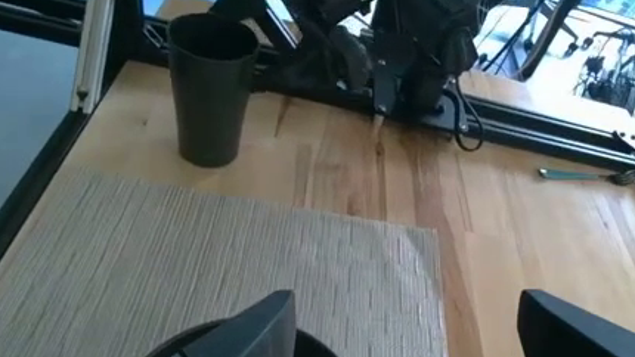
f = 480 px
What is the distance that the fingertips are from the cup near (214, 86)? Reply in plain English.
From the fingertips, the distance to the cup near (214, 86) comes to 38.2 centimeters.
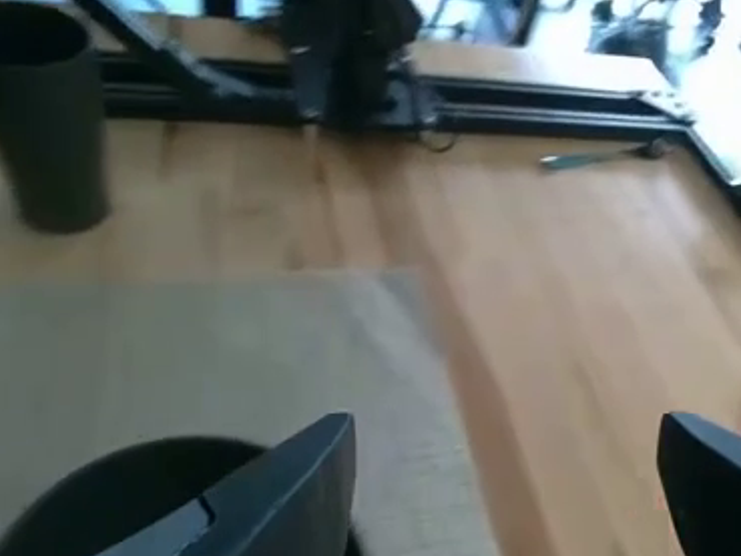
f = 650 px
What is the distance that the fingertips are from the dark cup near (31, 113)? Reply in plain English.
From the fingertips, the distance to the dark cup near (31, 113) comes to 40.1 centimeters.
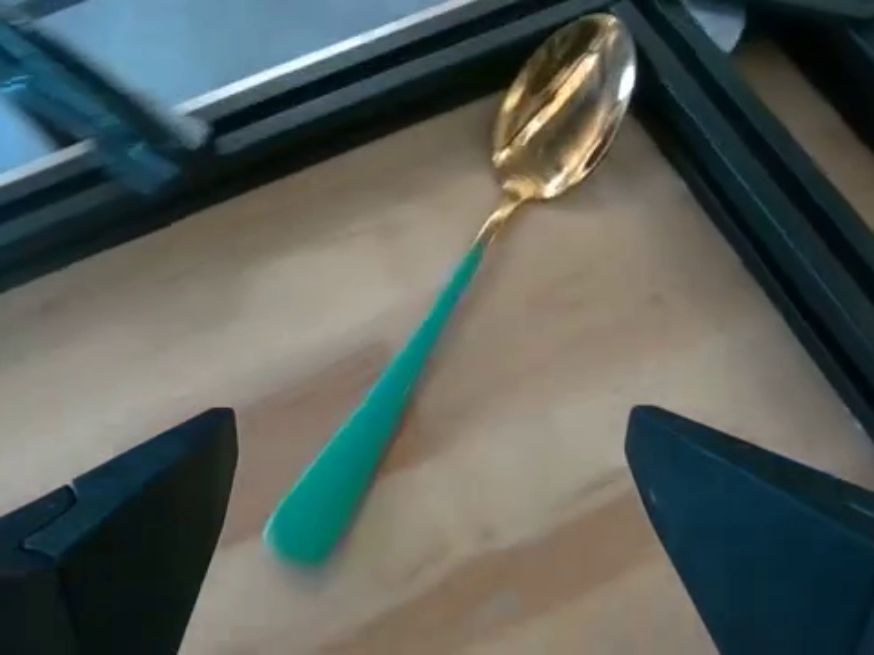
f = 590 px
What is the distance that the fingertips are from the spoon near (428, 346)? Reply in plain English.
From the fingertips, the distance to the spoon near (428, 346) comes to 6.2 centimeters.
